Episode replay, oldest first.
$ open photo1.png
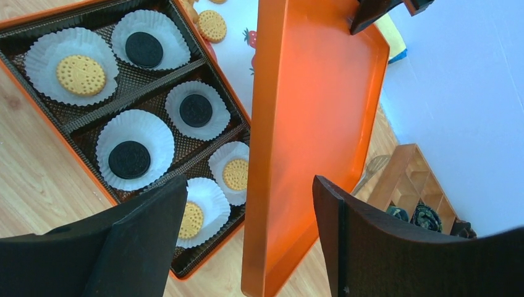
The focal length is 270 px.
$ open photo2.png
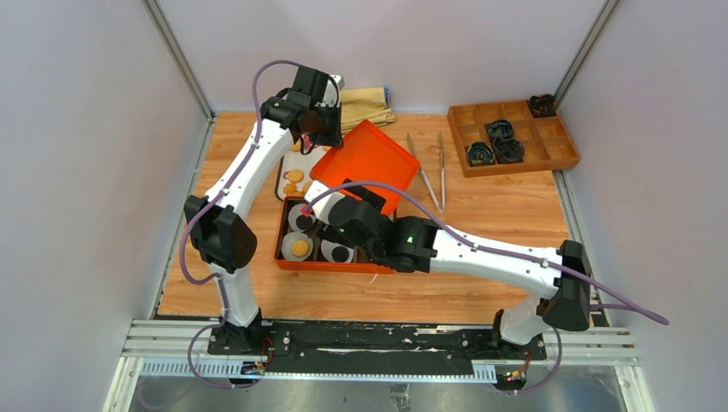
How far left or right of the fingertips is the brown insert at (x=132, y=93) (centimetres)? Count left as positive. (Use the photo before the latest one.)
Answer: +14.1
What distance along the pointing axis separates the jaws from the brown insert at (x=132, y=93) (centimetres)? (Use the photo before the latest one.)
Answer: 16.2
